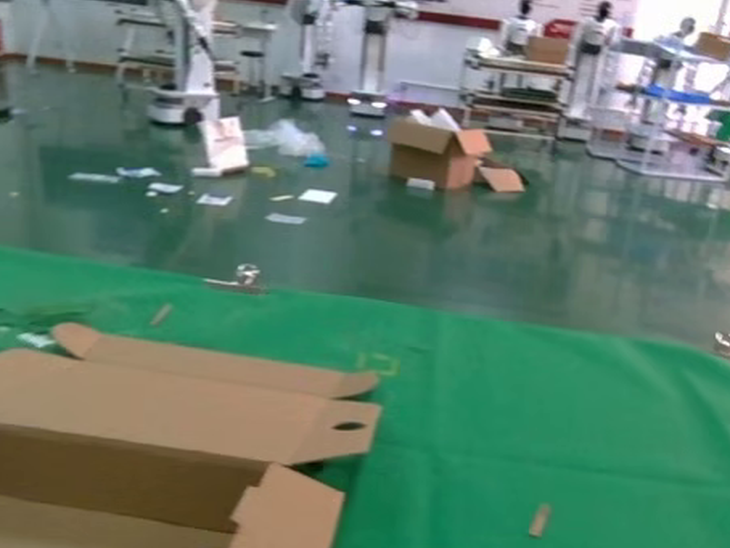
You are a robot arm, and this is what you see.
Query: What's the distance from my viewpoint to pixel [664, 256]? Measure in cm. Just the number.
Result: 338
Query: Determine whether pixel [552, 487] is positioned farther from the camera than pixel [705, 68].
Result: No.
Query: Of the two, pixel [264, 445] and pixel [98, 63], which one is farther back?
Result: pixel [98, 63]
